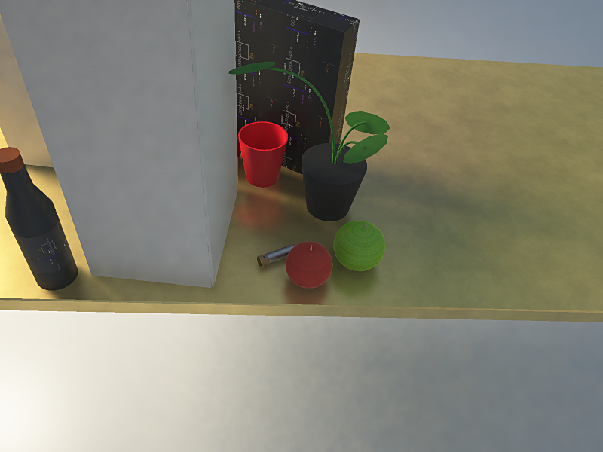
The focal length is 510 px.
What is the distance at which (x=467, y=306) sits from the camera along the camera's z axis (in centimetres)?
79.3

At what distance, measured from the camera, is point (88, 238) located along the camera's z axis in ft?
2.362

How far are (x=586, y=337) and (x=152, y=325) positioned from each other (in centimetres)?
157.4

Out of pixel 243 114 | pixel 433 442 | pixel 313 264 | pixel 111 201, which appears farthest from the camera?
pixel 433 442

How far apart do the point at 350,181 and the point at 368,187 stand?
16.0 centimetres

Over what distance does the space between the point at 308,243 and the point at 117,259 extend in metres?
0.286

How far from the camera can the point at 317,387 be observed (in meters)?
1.644

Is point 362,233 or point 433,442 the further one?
point 433,442

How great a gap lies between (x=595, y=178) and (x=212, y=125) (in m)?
0.831

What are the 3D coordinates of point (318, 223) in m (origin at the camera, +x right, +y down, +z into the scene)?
(0.030, -0.005, 0.898)

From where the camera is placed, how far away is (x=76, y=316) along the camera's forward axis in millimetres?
1765

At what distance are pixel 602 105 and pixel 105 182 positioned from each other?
120.8 cm

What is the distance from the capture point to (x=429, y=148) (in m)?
1.084

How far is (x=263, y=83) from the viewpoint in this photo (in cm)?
89.8

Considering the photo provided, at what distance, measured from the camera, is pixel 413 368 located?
5.637 feet

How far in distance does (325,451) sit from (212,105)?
1.217 m

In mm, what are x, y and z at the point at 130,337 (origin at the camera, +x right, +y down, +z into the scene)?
(-581, 381, 1721)

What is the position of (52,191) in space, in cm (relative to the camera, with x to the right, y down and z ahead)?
(-44.6, -6.1, 90.4)

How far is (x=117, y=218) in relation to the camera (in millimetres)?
686

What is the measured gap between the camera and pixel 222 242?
82.5 cm

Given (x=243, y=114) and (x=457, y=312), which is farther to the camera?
(x=243, y=114)

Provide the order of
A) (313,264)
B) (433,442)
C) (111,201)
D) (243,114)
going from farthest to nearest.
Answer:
(433,442)
(243,114)
(313,264)
(111,201)

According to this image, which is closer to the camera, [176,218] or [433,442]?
[176,218]
